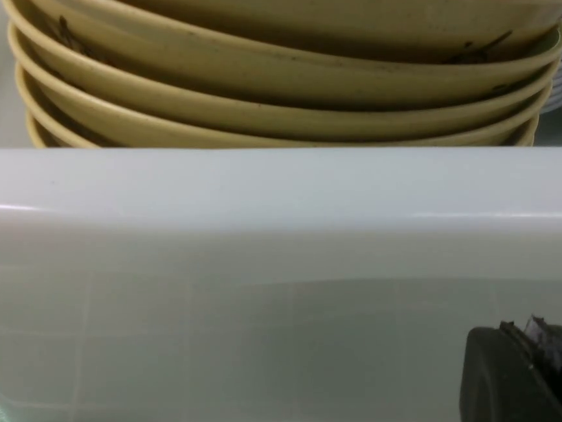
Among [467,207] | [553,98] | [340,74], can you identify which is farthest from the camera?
[553,98]

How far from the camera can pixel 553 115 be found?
44.0cm

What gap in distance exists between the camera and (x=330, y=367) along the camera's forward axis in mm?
188

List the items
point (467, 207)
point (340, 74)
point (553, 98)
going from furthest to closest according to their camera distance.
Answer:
point (553, 98) > point (340, 74) > point (467, 207)

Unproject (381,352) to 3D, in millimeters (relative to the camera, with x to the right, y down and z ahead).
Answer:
(31, 44, 180)

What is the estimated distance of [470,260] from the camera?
0.401ft

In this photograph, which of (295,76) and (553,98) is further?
(553,98)

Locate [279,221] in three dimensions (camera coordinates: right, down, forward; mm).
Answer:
(0, 2, 122)

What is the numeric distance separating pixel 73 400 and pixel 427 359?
12.6 cm

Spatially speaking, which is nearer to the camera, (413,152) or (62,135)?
(413,152)

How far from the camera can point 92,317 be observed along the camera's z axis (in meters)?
0.166

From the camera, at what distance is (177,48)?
0.504 ft

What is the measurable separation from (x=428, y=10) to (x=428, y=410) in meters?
0.141

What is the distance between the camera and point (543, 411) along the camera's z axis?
0.087 metres

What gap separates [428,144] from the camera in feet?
0.567

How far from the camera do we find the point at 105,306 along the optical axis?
16.2 cm

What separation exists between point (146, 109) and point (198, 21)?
3.1 centimetres

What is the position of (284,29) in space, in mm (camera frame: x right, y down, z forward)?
(1, -46, 149)

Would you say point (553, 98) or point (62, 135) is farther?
point (553, 98)

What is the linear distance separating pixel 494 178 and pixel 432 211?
18mm

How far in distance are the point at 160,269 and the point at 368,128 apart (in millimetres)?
71

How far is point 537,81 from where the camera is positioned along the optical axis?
0.192 meters

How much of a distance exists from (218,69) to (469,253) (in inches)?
3.17
